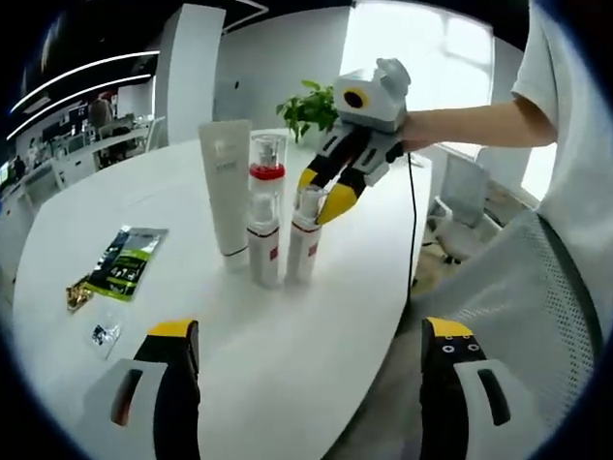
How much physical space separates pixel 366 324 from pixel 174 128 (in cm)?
298.2

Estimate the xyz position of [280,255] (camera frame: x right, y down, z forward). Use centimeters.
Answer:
(-3.9, 3.7, 30.1)

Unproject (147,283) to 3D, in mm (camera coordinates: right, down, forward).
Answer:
(-218, 73, 212)

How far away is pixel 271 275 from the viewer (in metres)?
0.24

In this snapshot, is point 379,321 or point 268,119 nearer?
point 379,321

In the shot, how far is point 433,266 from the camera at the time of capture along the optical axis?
1341 millimetres

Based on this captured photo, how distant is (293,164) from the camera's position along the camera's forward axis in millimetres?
681

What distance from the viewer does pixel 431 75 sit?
1414 millimetres

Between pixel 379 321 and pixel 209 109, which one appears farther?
pixel 209 109

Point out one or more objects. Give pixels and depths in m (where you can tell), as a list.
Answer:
- red collar (266, 171): 0.226 m
- white table (287, 365): 0.169 m
- small packet (105, 334)
- smaller red-banded bottle (262, 244): 0.208 m
- red band (304, 228)
- tall white tube (226, 189): 0.196 m

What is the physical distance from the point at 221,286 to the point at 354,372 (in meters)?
0.19

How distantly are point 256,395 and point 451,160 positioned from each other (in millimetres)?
1599

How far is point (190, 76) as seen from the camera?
1.79 metres

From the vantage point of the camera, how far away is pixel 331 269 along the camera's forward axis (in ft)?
0.95

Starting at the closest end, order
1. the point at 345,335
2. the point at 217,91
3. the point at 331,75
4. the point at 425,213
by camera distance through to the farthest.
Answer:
the point at 345,335
the point at 425,213
the point at 331,75
the point at 217,91

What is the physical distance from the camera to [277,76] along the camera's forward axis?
2.27m

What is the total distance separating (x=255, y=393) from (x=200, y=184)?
0.49 m

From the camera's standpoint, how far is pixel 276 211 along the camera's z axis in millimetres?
206
